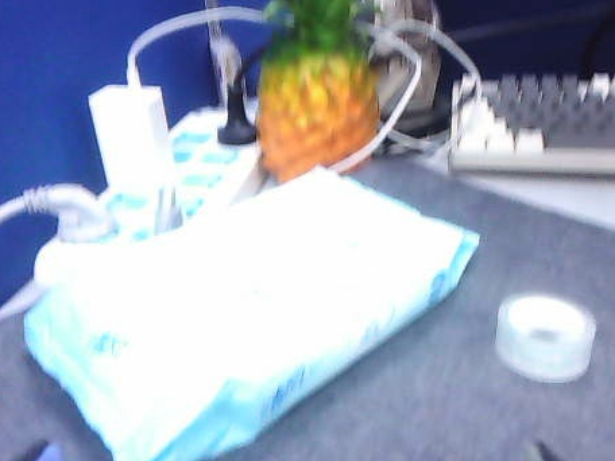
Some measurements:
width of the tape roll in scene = 4 centimetres
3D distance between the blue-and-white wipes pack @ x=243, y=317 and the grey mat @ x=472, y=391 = 11 centimetres
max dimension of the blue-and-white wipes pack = 20 centimetres
